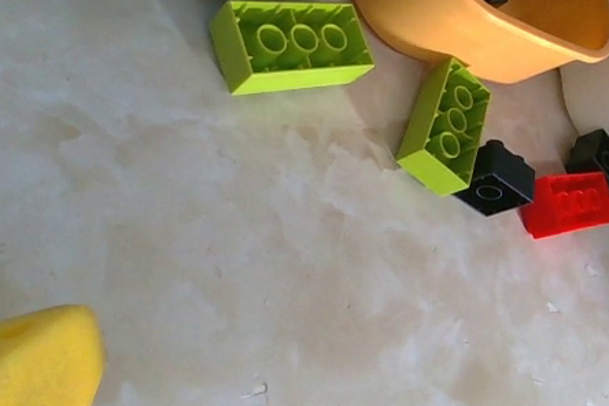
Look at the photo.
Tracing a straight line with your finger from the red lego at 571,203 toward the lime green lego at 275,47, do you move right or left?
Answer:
left
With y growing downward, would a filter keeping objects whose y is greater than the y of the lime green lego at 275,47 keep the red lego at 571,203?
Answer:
yes
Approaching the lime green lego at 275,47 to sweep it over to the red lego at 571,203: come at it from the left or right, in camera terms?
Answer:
left
